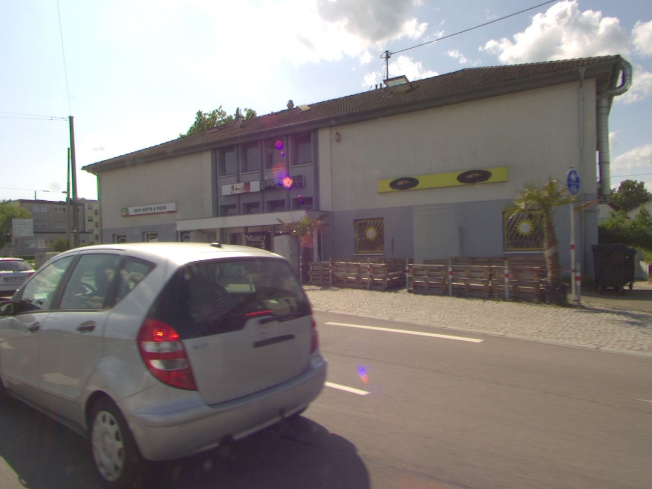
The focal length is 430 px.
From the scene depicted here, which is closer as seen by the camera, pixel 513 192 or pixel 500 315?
pixel 500 315

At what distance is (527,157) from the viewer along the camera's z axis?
596 inches

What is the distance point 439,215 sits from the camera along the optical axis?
16.9 meters

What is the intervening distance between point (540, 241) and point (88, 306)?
1508 cm

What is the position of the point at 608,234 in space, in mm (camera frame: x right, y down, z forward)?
(23946, -767, 36608)

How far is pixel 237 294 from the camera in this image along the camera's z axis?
4092 millimetres

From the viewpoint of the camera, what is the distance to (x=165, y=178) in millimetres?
24726

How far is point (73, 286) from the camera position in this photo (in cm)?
324

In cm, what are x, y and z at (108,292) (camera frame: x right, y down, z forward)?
(-190, 41, 369)

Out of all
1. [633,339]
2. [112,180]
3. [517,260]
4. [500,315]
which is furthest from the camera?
[112,180]

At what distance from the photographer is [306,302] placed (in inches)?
129

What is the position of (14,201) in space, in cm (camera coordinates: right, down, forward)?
(-5356, -720, 7256)

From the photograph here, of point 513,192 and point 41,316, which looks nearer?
point 41,316

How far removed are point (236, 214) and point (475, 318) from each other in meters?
15.6

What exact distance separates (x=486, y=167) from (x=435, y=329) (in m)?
9.38

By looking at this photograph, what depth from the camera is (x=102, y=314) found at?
2938 millimetres

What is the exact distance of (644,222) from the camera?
1459 inches

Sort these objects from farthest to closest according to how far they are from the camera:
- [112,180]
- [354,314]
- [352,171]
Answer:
1. [112,180]
2. [352,171]
3. [354,314]

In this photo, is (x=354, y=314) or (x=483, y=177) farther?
(x=483, y=177)

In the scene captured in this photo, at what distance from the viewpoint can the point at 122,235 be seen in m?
29.0

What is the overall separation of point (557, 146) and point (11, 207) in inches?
3200

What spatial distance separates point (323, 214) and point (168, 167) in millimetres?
12324

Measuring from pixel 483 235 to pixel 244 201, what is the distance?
11.7 meters
